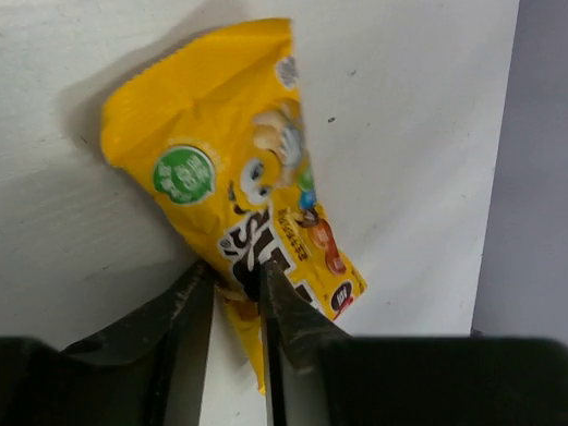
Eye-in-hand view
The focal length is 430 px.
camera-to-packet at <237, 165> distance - 0.12 meters
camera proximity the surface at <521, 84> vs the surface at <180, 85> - the surface at <180, 85>
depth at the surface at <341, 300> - 0.16 meters
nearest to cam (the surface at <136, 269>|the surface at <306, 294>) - the surface at <136, 269>
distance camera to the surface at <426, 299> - 0.32 meters
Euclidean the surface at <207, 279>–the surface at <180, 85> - 0.06 meters
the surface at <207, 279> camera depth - 0.13 meters
